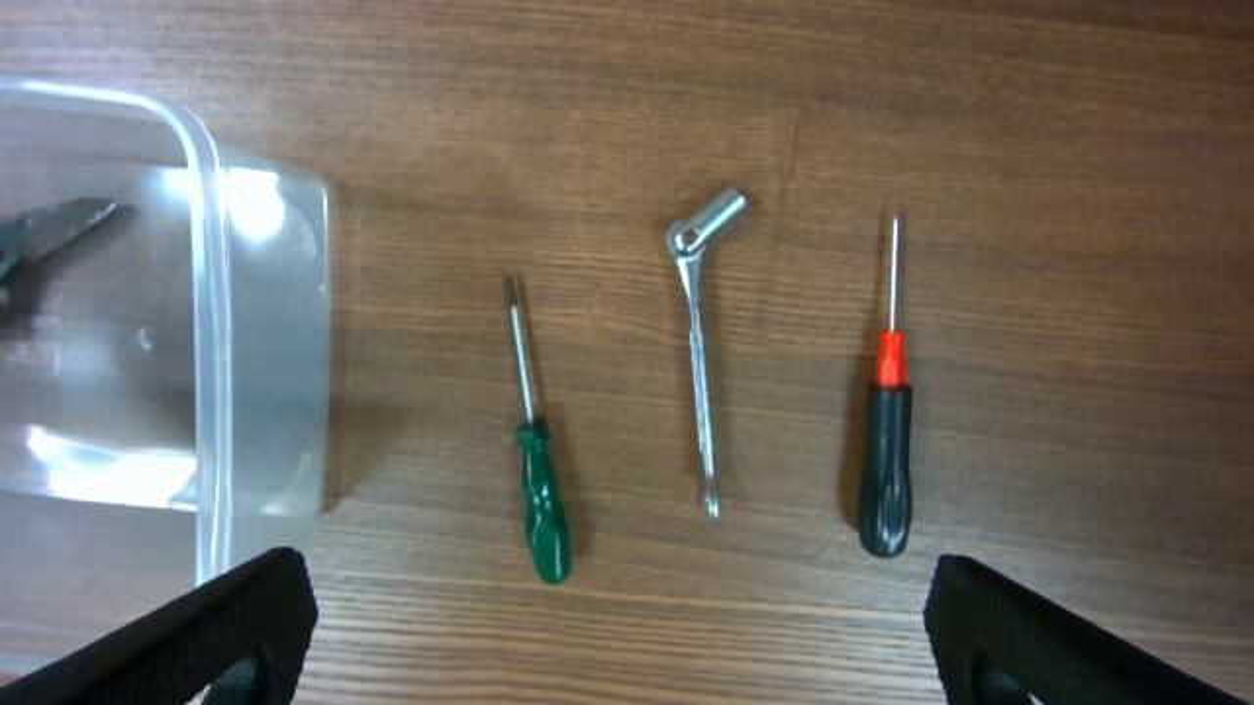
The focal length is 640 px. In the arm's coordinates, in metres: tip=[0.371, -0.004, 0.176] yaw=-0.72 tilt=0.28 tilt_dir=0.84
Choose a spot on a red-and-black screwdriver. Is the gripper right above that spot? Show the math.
Red-and-black screwdriver: pixel (886, 500)
Where the gripper would land: (622, 367)
Gap right in the picture ≈ 0.112 m
Gap up in the picture ≈ -0.053 m
Picture right, in the arm's axes = (cos(yaw), sin(yaw)) = (cos(-0.72), sin(-0.72)) = (0.752, -0.659)
Picture up, in the arm's axes = (-sin(yaw), cos(yaw)) = (0.659, 0.752)
Move = gap right · picture right + gap up · picture up = 0.112 · (0.752, -0.659) + (-0.053) · (0.659, 0.752) = (0.049, -0.114) m
New position = tip + move = (0.371, -0.004) + (0.049, -0.114) = (0.420, -0.118) m
Length of the move = √(0.049² + (-0.114)²) = 0.124 m
Lined up (within 0.02 m)? 0.124 ≥ 0.02, so no
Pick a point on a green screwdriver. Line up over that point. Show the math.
Green screwdriver: pixel (545, 517)
Where the gripper would land: (622, 367)
Gap right in the picture ≈ -0.033 m
Gap up in the picture ≈ -0.065 m
Picture right, in the arm's axes = (cos(yaw), sin(yaw)) = (cos(-0.72), sin(-0.72)) = (0.752, -0.659)
Picture up, in the arm's axes = (-sin(yaw), cos(yaw)) = (0.659, 0.752)
Move = gap right · picture right + gap up · picture up = -0.033 · (0.752, -0.659) + (-0.065) · (0.659, 0.752) = (-0.068, -0.027) m
New position = tip + move = (0.371, -0.004) + (-0.068, -0.027) = (0.303, -0.031) m
Length of the move = √((-0.068)² + (-0.027)²) = 0.073 m
Lined up before moving (within 0.02 m)? 0.073 ≥ 0.02, so no
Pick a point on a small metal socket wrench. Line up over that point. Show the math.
Small metal socket wrench: pixel (690, 235)
Where the gripper would land: (622, 367)
Gap right in the picture ≈ 0.029 m
Gap up in the picture ≈ 0.057 m
Picture right, in the arm's axes = (cos(yaw), sin(yaw)) = (cos(-0.72), sin(-0.72)) = (0.752, -0.659)
Picture up, in the arm's axes = (-sin(yaw), cos(yaw)) = (0.659, 0.752)
Move = gap right · picture right + gap up · picture up = 0.029 · (0.752, -0.659) + 0.057 · (0.659, 0.752) = (0.059, 0.024) m
New position = tip + move = (0.371, -0.004) + (0.059, 0.024) = (0.430, 0.020) m
Length of the move = √(0.059² + 0.024²) = 0.064 m
Lined up before moving (within 0.02 m)? 0.064 ≥ 0.02, so no
